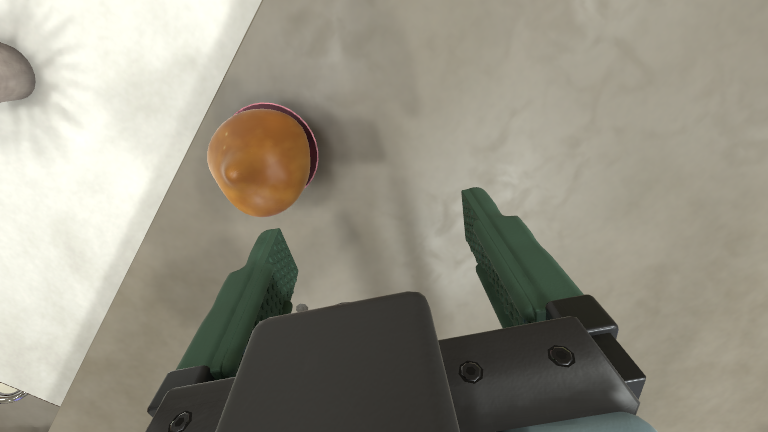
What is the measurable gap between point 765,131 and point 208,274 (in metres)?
0.467

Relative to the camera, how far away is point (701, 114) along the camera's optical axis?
0.792ft

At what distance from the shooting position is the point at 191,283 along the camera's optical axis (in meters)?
0.285

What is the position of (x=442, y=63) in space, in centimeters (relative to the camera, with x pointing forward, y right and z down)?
(22.8, 4.2, -10.9)

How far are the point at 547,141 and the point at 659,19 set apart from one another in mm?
104

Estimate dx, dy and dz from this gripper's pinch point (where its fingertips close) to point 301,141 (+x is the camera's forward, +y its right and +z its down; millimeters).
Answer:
(37, -46, -54)

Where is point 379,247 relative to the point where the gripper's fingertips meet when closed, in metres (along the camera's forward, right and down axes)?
(0.117, 0.000, 0.019)

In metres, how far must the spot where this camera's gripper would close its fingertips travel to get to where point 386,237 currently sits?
0.115

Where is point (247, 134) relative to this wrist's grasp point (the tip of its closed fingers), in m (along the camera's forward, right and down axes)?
(0.019, -0.071, -0.053)

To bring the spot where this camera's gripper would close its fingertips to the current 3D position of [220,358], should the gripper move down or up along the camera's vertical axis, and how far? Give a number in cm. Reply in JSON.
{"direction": "down", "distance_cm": 3.3}

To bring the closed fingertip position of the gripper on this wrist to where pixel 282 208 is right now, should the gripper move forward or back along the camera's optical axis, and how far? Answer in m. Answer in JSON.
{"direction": "forward", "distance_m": 0.033}

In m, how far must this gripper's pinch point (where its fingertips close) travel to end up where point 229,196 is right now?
0.091

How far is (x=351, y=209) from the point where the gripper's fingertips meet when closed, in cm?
10.9

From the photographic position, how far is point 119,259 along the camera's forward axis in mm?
431

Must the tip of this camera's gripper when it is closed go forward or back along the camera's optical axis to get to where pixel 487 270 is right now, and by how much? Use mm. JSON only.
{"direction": "back", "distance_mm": 30}

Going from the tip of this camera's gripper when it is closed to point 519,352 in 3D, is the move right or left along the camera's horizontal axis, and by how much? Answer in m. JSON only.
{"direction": "right", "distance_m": 0.032}

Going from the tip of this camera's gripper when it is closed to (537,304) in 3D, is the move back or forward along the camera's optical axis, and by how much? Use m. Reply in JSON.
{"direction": "back", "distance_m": 0.072}

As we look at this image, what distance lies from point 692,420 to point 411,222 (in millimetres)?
390

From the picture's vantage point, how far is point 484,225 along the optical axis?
0.121m

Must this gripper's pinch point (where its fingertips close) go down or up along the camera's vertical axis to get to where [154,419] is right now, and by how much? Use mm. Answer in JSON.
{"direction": "down", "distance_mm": 35}
